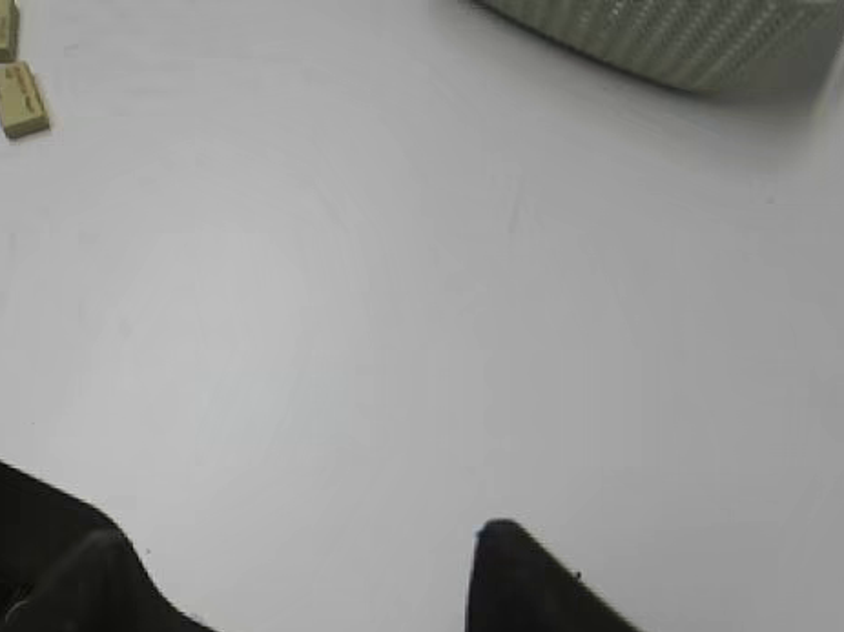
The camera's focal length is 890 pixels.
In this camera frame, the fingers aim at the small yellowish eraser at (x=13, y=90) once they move up.
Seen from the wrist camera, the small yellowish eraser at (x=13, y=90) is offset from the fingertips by 13.3 centimeters left.
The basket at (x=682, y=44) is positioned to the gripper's right.
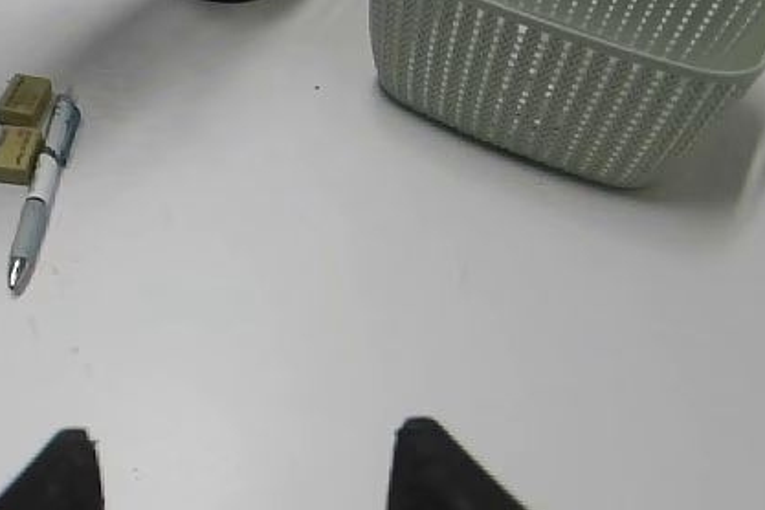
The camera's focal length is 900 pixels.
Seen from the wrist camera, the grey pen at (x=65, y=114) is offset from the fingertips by 9.5 centimeters left.
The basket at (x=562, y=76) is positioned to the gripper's right.
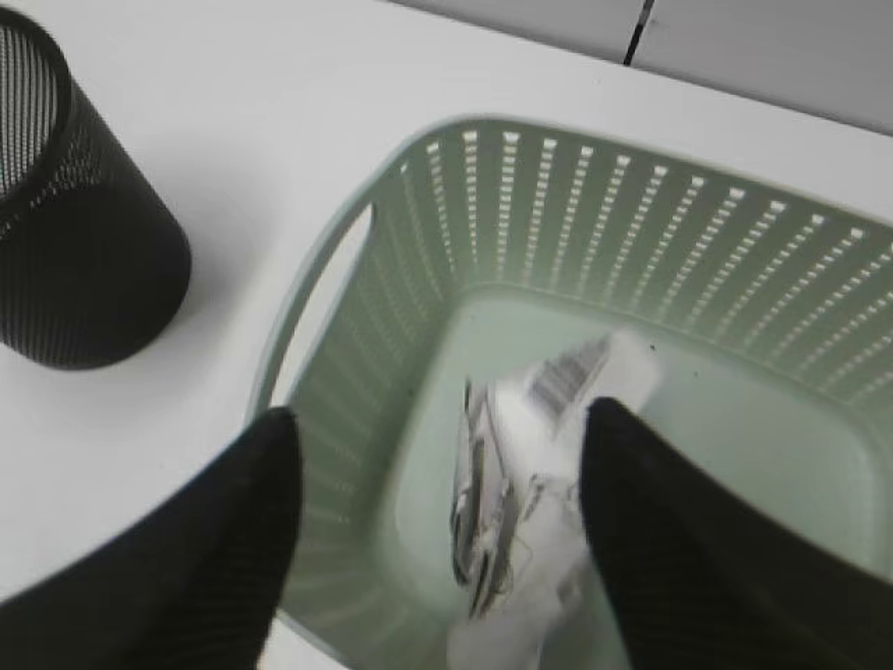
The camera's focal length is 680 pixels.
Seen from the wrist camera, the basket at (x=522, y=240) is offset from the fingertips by 3.0 centimeters right.
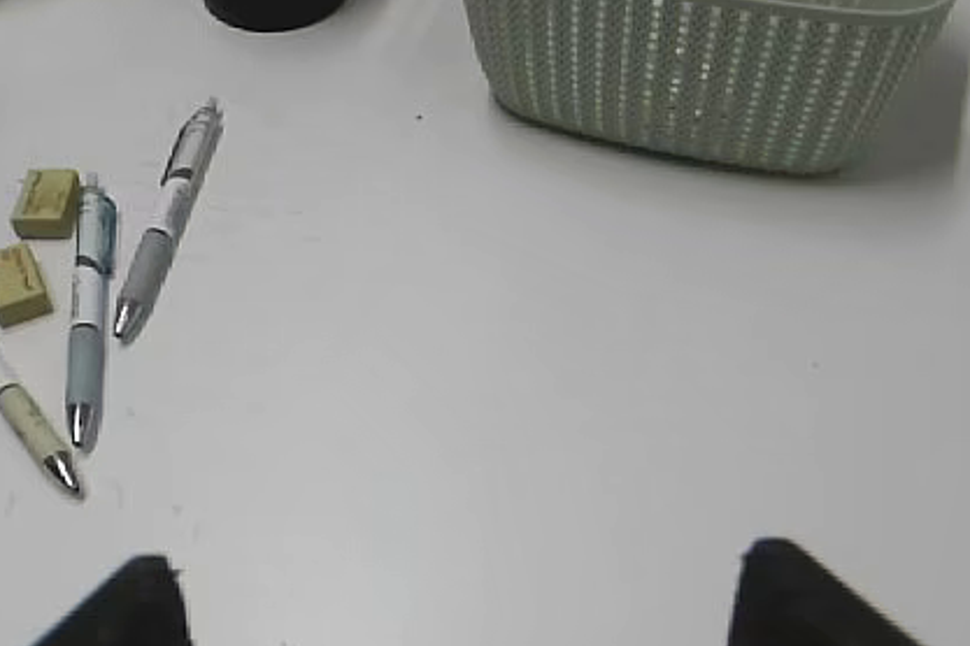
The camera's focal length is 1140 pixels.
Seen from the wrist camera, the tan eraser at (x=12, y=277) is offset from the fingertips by 17.2 centimeters left.
